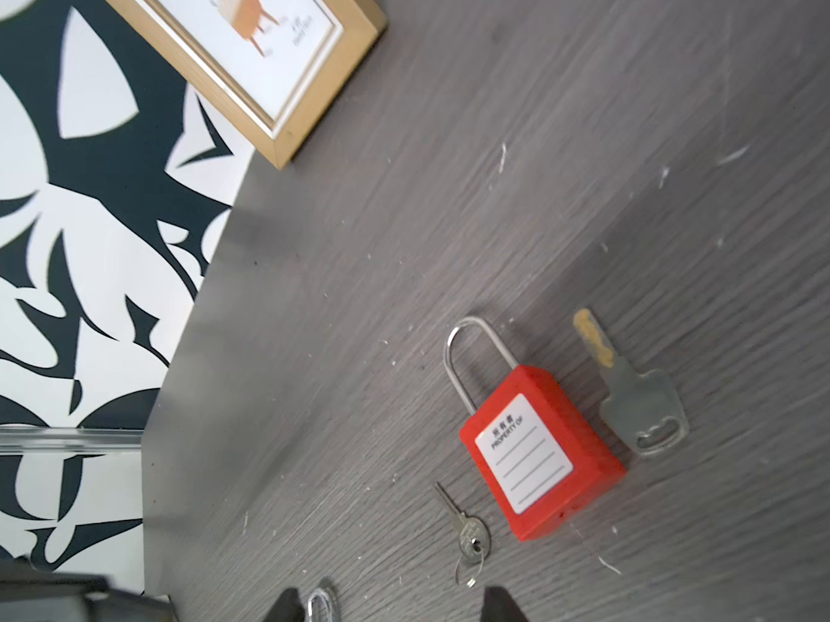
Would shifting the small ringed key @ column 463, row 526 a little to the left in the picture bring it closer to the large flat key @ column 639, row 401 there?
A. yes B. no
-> B
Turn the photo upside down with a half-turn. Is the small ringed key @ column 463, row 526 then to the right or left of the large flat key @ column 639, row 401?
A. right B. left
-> A
